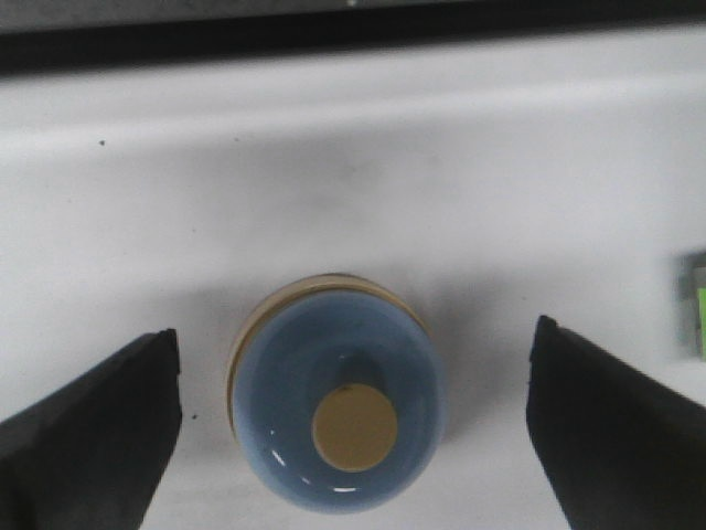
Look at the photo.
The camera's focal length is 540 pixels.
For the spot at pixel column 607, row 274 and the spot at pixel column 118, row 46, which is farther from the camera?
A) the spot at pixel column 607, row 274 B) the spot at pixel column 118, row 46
A)
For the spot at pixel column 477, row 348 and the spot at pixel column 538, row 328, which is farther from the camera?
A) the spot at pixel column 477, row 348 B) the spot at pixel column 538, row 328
A)
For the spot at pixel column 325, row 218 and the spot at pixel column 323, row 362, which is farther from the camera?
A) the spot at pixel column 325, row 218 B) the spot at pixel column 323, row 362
A)
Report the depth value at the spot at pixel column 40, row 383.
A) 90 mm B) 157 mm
B)
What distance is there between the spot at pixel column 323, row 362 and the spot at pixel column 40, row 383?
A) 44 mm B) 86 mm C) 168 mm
B)
